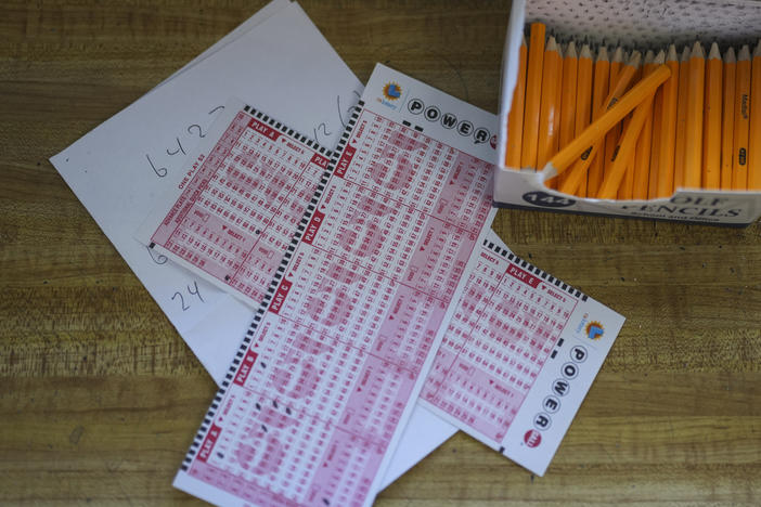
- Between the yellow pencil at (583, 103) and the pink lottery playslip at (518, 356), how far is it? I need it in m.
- roughly 0.128 metres
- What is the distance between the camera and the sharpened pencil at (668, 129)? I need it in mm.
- That's 457 millimetres.
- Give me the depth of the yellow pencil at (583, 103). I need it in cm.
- I'd say 46.6 centimetres.
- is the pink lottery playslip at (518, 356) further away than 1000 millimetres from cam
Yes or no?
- No
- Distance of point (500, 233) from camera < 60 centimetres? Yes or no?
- Yes
